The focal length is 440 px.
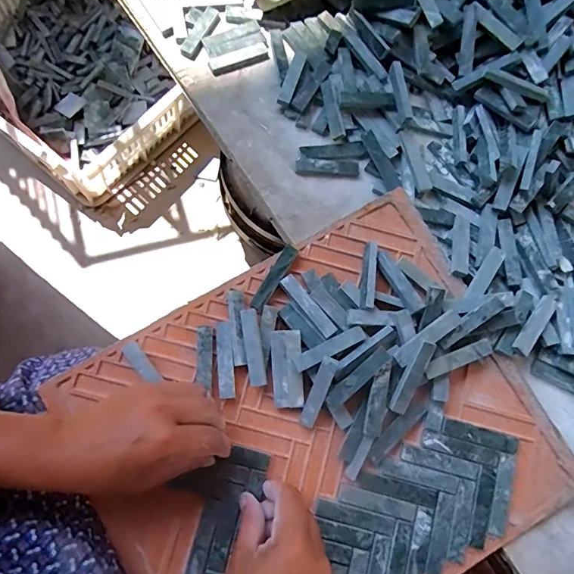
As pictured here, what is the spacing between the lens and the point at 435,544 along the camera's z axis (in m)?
0.36

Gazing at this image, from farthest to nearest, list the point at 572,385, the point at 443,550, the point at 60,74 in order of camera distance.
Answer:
the point at 60,74 > the point at 572,385 > the point at 443,550

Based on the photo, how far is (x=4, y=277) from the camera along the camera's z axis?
829mm

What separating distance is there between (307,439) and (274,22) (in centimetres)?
40.6

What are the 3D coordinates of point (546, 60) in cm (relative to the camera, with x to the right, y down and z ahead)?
(24.2, -21.2, 41.8)

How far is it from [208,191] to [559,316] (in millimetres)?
672

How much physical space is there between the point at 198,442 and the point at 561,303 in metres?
0.34

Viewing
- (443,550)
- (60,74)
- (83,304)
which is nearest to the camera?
(443,550)

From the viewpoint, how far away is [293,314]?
385 millimetres

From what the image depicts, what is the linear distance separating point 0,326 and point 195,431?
0.74 m

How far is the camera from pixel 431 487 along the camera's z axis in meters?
0.37

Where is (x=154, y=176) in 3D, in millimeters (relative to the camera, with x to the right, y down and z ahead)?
(-267, -221, 879)

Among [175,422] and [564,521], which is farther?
[564,521]

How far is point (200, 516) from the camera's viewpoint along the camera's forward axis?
0.36m

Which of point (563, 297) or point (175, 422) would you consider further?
point (563, 297)

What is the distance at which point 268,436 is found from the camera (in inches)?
14.87

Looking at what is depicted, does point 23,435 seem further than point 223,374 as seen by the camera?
No

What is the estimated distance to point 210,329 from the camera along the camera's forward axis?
38.3cm

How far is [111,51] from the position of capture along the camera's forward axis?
0.81 metres

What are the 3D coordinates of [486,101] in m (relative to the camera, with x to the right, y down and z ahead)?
(0.191, -0.179, 0.428)

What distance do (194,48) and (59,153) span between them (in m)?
0.52

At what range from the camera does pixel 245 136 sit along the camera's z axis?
0.42m

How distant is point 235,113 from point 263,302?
186 millimetres
